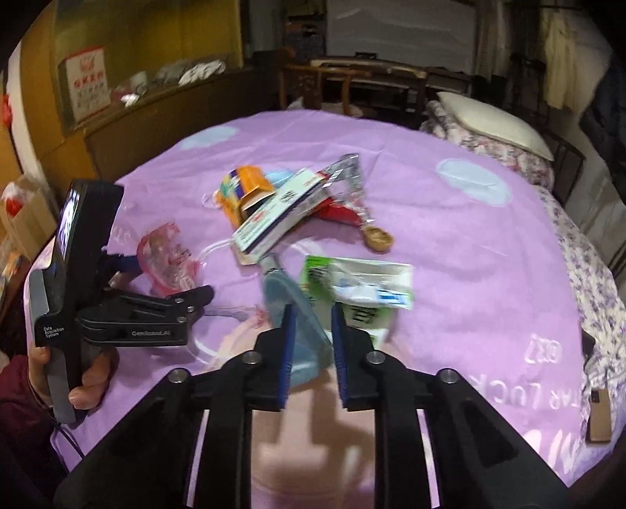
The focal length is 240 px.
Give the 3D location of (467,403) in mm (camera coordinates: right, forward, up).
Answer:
(48, 52, -48)

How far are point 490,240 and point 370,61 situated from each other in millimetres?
1790

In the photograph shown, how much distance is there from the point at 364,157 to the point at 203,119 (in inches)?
28.95

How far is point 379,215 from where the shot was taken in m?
0.272

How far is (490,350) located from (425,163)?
1.096 ft

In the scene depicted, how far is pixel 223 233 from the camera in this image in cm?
25.5

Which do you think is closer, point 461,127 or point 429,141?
point 429,141

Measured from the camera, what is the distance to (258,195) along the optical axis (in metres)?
0.227

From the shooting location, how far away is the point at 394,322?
0.179 metres

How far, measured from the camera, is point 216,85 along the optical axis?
0.766m

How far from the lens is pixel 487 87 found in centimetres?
174.3

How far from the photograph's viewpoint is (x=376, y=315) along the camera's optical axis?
0.160m

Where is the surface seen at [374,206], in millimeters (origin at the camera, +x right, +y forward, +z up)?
(73, 282, 52)

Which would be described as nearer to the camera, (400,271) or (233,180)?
(400,271)

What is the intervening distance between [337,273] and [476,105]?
135.6 cm

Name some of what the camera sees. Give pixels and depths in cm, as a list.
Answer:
- silver tube [305,337]: 14.1 cm

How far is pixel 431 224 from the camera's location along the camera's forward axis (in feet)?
0.853

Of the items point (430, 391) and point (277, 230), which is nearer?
point (430, 391)
